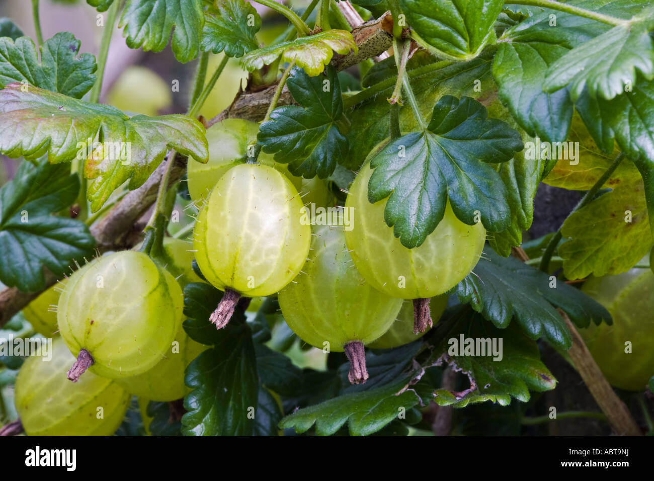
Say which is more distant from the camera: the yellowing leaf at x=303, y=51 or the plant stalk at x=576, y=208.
the plant stalk
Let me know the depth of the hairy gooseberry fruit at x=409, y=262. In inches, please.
6.1 in
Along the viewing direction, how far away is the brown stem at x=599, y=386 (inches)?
8.0 in
